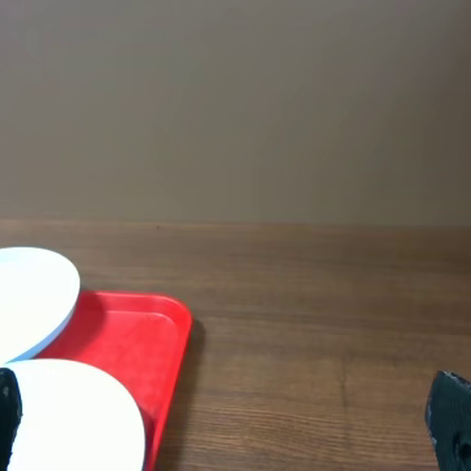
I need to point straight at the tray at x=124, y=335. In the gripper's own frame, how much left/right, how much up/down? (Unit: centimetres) 9.3 centimeters to the left, 17.8 centimeters down
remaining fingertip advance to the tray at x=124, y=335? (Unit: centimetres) 24.6 centimeters
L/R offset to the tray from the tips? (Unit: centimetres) 9.3 centimeters to the left
